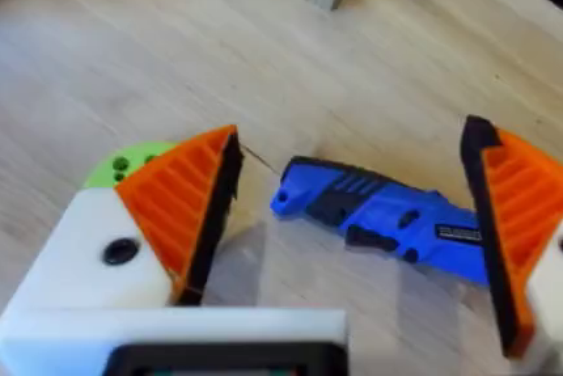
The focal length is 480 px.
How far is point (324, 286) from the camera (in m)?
0.320
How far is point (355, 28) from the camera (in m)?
0.417
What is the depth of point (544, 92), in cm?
43.2
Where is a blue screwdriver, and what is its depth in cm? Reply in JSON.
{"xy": [380, 216], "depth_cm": 30.9}
